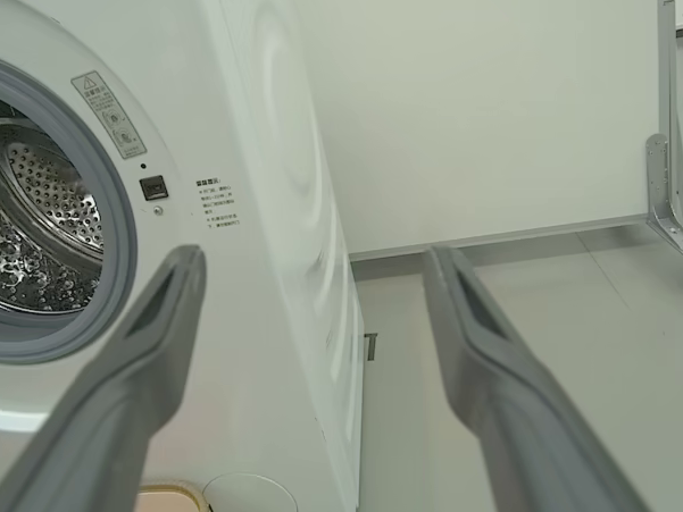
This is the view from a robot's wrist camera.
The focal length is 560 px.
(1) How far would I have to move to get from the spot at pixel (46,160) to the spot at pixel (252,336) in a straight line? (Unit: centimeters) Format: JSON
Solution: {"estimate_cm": 29.6}
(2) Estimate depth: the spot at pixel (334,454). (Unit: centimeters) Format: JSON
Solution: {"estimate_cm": 58.0}
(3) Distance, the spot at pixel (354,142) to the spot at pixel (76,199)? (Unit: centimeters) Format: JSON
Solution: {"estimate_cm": 58.5}
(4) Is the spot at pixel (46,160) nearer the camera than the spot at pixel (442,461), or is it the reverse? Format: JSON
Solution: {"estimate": "spot at pixel (46,160)"}
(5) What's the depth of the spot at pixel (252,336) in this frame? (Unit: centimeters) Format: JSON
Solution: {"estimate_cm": 50.7}
